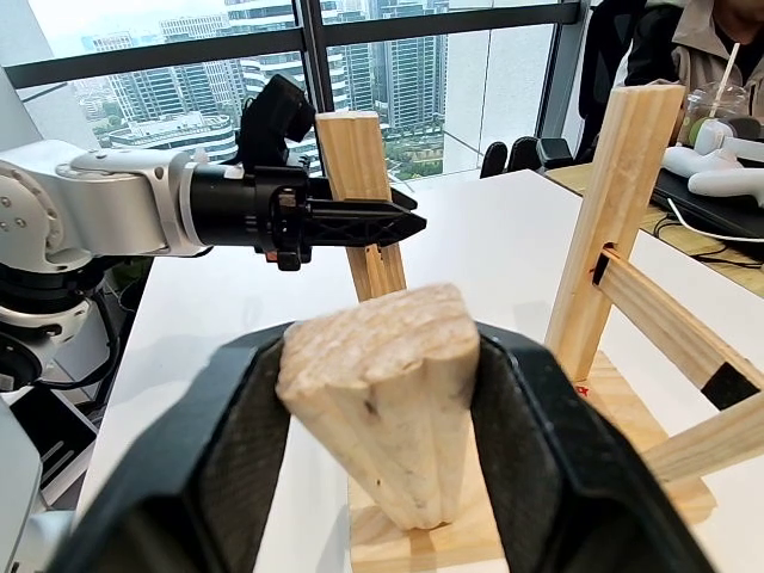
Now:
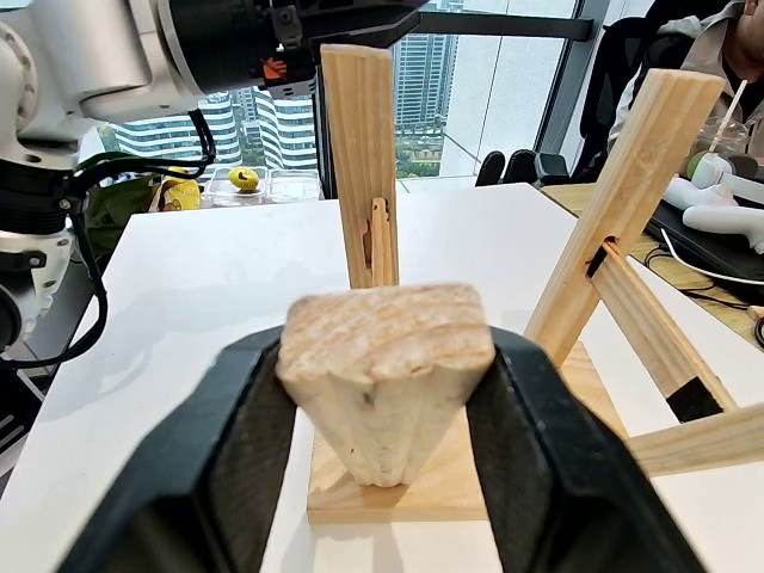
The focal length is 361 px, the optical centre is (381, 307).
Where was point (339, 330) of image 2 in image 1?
moved
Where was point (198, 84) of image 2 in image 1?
moved
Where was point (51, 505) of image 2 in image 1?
hidden
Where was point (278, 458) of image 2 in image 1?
on the gripper
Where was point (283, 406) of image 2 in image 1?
on the gripper
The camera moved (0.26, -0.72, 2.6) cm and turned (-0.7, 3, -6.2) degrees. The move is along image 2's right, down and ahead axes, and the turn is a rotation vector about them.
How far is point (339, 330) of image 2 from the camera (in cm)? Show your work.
Same point in image 1: it moved, so can't triangulate
Estimated depth ≈ 7.9 cm
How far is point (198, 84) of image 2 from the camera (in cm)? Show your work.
Same point in image 1: it moved, so can't triangulate
Estimated depth ≈ 20.1 cm
